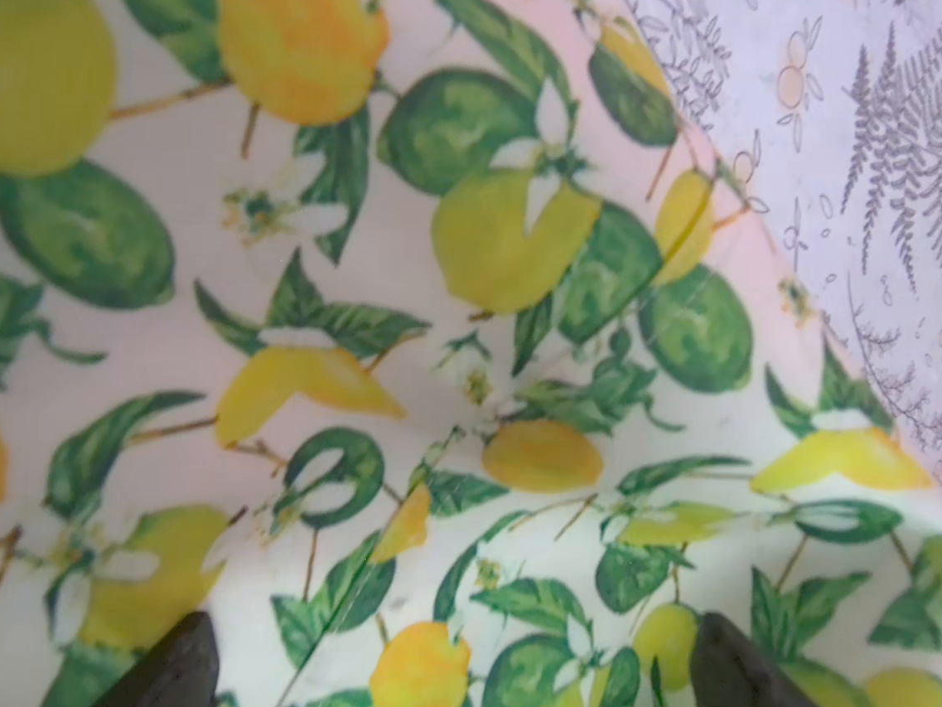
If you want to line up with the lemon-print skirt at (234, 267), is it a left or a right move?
Left!
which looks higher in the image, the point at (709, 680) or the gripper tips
The gripper tips are higher in the image.
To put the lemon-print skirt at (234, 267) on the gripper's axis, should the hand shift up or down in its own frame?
Go up.
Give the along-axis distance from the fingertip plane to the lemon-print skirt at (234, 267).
2.1 cm in the pointing direction.
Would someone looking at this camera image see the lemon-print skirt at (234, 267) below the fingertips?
No.
